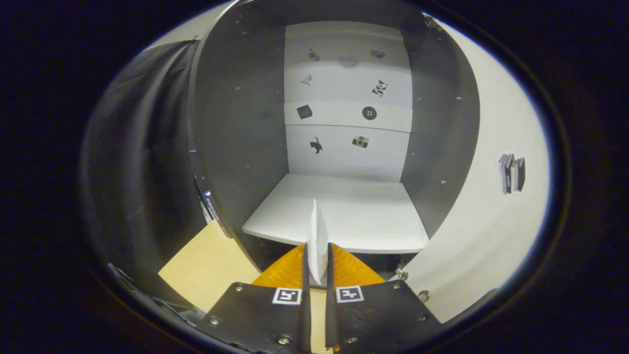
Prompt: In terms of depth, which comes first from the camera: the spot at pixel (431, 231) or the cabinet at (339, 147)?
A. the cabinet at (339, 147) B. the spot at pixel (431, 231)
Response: B. the spot at pixel (431, 231)

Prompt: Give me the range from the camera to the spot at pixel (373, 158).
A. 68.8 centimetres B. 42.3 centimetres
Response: B. 42.3 centimetres

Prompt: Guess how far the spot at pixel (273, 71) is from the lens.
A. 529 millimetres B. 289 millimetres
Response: B. 289 millimetres

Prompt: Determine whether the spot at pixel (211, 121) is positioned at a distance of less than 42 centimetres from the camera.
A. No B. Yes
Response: B. Yes

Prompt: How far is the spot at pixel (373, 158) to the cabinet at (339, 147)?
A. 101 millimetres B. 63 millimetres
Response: A. 101 millimetres

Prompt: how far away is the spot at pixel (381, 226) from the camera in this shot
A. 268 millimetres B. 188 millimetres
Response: A. 268 millimetres

